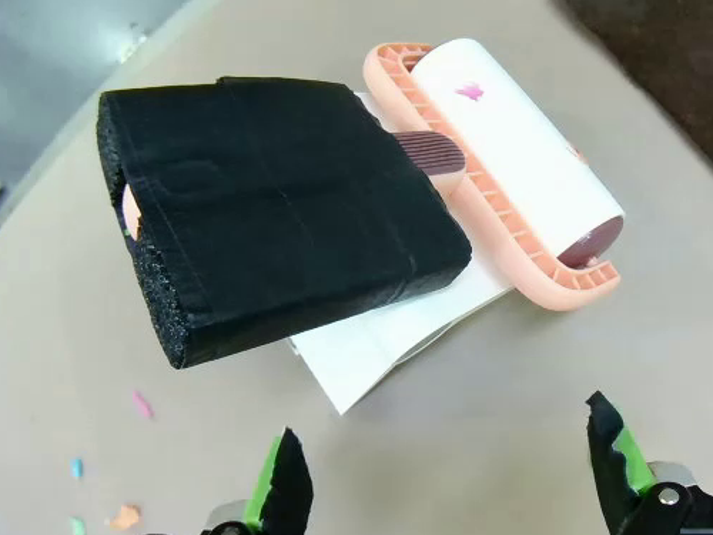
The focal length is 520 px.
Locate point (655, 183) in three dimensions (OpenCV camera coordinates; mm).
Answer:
(148, -42, 226)

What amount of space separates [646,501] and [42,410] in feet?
1.147

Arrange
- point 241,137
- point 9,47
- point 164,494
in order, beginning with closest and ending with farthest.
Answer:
point 241,137 < point 164,494 < point 9,47

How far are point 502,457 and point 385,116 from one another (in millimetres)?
163

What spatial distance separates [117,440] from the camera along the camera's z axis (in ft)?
0.913

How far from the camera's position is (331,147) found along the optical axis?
14.2cm

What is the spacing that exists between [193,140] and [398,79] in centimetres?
10.7

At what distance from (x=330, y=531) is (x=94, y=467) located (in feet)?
0.513

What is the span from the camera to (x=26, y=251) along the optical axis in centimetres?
32.3

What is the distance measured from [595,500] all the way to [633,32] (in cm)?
24.1

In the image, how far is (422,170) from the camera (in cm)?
15.5

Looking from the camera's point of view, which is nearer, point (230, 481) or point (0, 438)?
point (230, 481)

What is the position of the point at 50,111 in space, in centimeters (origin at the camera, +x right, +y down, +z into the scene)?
(-97.5, -47.9, 138.8)

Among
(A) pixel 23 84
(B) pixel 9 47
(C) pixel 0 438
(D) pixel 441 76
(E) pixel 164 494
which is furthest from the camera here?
(A) pixel 23 84

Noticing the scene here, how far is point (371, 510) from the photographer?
236mm

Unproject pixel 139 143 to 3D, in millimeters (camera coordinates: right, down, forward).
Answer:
(-53, -29, 115)

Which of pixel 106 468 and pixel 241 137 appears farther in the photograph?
pixel 106 468

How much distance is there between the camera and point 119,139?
11.4 centimetres

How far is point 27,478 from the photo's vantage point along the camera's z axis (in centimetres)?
29.4

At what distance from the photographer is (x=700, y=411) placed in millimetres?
203

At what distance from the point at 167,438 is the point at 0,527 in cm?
20.3

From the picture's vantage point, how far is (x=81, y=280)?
303 millimetres

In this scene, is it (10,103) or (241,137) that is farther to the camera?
(10,103)
